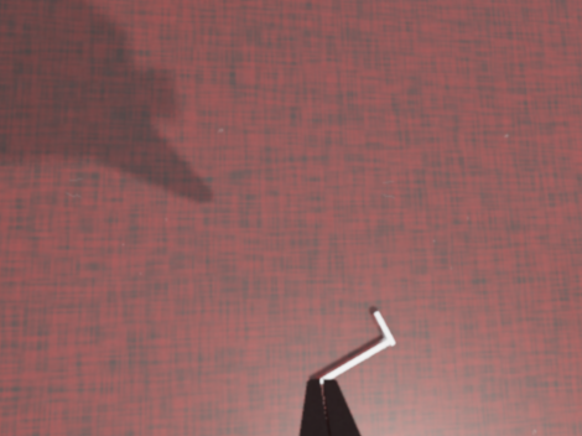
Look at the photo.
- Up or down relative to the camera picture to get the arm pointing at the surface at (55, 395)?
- To point right at the surface at (55, 395), the image-frame shift for the gripper is down.
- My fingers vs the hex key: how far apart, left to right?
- Compared with the fingertips, the hex key sits off to the side by 3.6 cm to the right.
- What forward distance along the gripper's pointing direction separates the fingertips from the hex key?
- Along the tool axis, the hex key sits beyond the tool tip by 10.2 cm.
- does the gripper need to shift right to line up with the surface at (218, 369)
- No.
